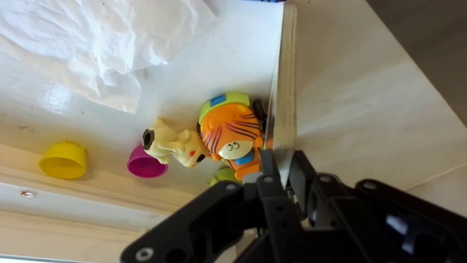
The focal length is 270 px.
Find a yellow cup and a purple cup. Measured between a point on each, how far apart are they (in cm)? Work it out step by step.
Yellow cup: at (64, 161), depth ≈ 40.1 cm
Purple cup: at (146, 164), depth ≈ 42.1 cm
Offset in the image plane ≈ 11.6 cm
Depth offset = 42.1 - 40.1 = 2.0 cm
Total distance = √(offset in the image plane² + depth offset²) = √(11.6² + 2.0²) = 11.8 cm
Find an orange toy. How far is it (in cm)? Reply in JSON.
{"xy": [233, 128], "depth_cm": 33.2}
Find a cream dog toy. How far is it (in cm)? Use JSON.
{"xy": [178, 144], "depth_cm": 35.6}
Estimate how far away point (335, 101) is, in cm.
38.9
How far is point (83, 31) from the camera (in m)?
0.267
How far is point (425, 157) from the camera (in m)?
0.547
